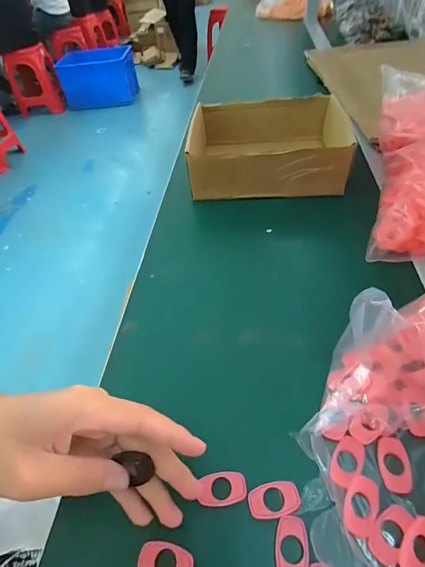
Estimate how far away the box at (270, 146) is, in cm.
46.2
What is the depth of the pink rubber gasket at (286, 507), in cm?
20.8
